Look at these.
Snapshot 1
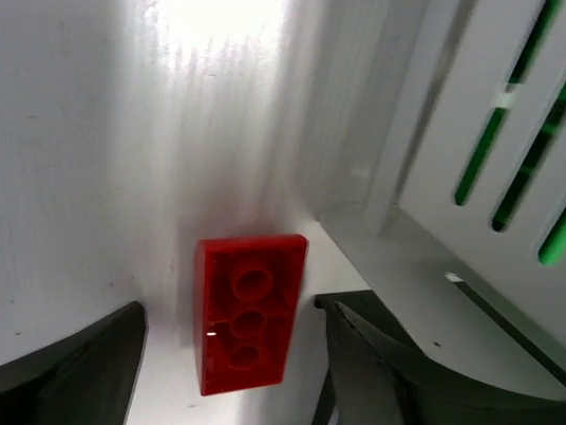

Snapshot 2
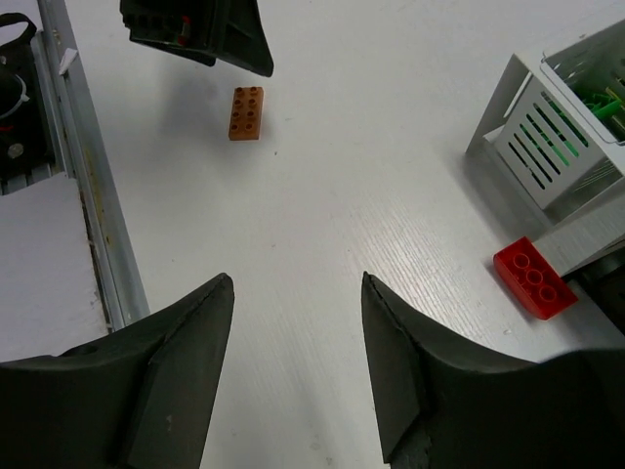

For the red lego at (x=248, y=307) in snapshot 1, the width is 3 cm.
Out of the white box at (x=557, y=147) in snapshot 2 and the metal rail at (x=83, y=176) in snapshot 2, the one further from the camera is the metal rail.
